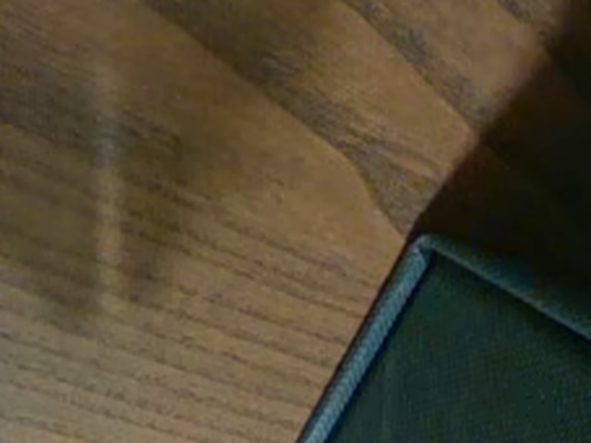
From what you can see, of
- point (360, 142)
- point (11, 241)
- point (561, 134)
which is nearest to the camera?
point (11, 241)

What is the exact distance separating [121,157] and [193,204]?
1.3 centimetres

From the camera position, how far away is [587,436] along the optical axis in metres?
0.120

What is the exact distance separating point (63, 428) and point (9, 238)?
0.033 meters

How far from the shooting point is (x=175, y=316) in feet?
0.397

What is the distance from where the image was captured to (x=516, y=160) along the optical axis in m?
0.144

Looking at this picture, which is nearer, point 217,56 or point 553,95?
point 217,56

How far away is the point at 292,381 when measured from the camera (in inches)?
5.46

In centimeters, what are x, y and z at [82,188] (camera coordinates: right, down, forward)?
(-2.7, -0.4, 10.5)

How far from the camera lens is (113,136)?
105mm

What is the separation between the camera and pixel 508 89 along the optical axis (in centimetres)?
13.7

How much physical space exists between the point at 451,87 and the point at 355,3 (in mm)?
22

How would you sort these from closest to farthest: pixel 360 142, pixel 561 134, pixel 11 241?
1. pixel 11 241
2. pixel 360 142
3. pixel 561 134

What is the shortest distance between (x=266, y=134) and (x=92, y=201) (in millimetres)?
26

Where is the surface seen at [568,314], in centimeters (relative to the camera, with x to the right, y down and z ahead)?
(3.7, 1.3, 12.9)

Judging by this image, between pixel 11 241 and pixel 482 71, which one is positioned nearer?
pixel 11 241

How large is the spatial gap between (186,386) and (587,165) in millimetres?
76

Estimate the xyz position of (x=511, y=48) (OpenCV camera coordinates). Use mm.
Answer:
(30, -24, 134)

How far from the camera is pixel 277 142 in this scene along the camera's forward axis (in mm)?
118

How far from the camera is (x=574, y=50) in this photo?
14.0 centimetres

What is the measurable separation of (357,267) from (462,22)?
0.037 metres

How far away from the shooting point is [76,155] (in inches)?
4.06

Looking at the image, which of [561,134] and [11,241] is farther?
[561,134]
